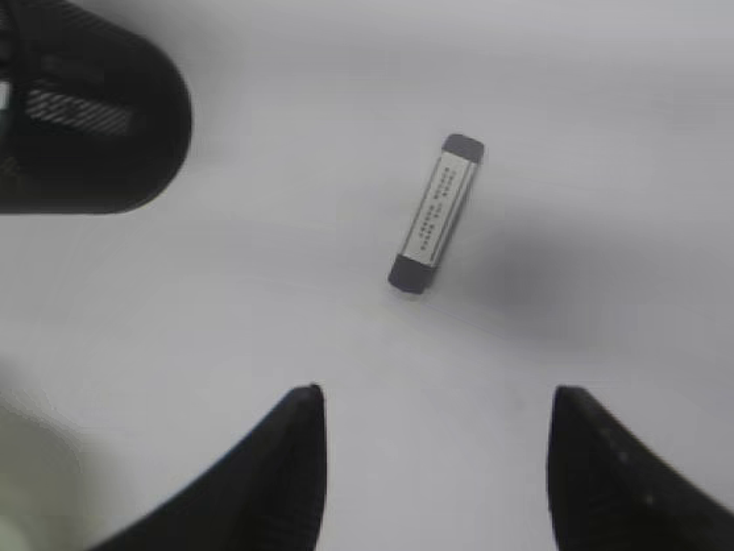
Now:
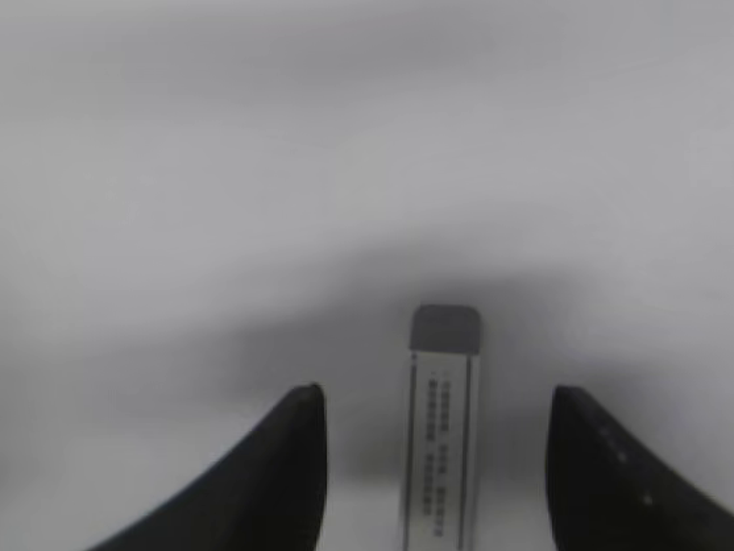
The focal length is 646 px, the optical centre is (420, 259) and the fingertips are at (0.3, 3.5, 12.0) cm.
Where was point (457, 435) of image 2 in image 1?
[450, 200]
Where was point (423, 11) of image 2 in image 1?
out of view
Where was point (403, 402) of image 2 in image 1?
[427, 176]
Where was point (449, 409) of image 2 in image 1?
[450, 185]
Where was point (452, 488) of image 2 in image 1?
[438, 226]
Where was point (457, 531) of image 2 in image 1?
[433, 250]
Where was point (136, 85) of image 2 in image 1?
out of view
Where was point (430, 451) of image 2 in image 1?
[433, 204]
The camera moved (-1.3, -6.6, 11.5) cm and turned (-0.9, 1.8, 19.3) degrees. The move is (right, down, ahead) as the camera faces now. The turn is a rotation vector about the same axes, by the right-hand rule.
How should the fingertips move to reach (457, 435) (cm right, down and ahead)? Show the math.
Match in image 1: (450, 200)
Lens distortion: small
With the camera's turn undone = (450, 200) rotated by (0.9, -1.8, -19.3) degrees = (407, 187)
Disparity in y = 187 - 435 = -248 px
Pixels from centre = 187 - 259 = -72 px
Depth = (focal length * move down - pixels from centre * move ahead) / disparity = (646 * (-6.6) - (-72) * 11.5) / (-248) = (-4263.6 - (-828)) / (-248) = -3435.6 / (-248) = 13.9 cm
Right of the camera = (x - centre x) * depth / focal length = (457 - 420) * 13.9 / 646 = 0.8 cm
Down from the camera = (y - centre y) * depth / focal length = (435 - 259) * 13.9 / 646 = 3.8 cm
Offset = (right, down, depth) - fingertips = (0.8, 3.8, 13.9) - (0.3, 3.5, 12.0) = (0.5, 0.3, 1.9) cm
Is that point where the fingertips would close? no
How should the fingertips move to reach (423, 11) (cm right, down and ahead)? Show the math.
Match in image 1: out of view, so can't triangulate
Depth: about 14.2 cm
Right of the camera = (x - centre x) * depth / focal length = (423 - 420) * 14.2 / 646 = 0.1 cm
Down from the camera = (y - centre y) * depth / focal length = (11 - 259) * 14.2 / 646 = -5.5 cm
Offset = (right, down, depth) - fingertips = (0.1, -5.5, 14.2) - (0.3, 3.5, 12.0) = (-0.2, -9.0, 2.2) cm
Is that point where the fingertips would close? no
